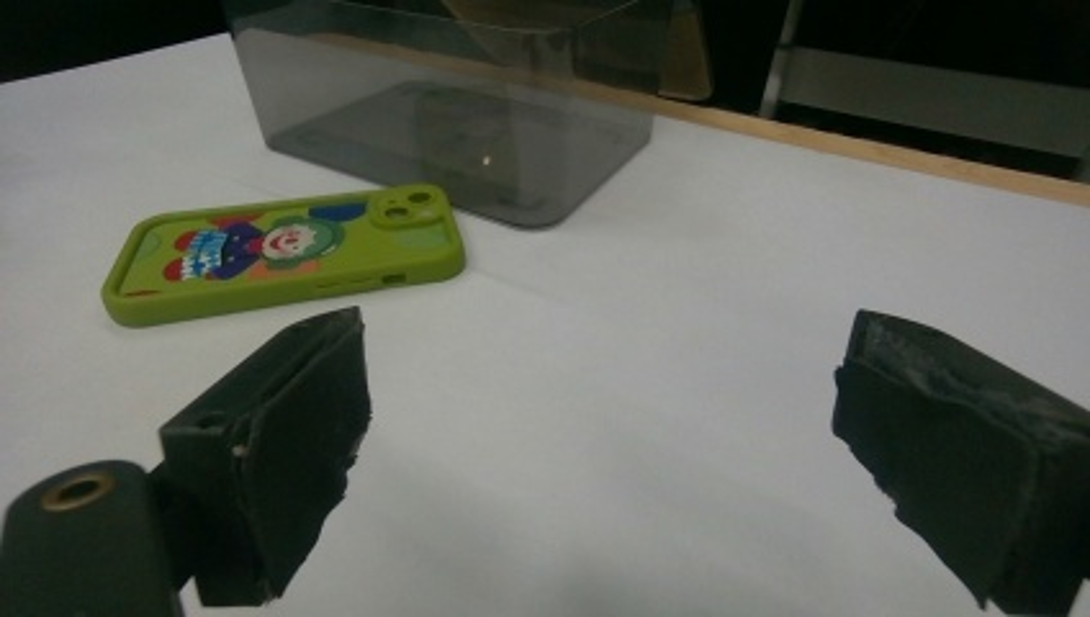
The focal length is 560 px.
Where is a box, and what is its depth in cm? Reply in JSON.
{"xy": [456, 96], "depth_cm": 26.8}
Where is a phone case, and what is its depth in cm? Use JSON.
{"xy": [222, 260], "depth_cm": 24.9}
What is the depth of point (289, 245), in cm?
26.0
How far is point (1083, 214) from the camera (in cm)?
32.2
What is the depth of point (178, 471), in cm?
6.1
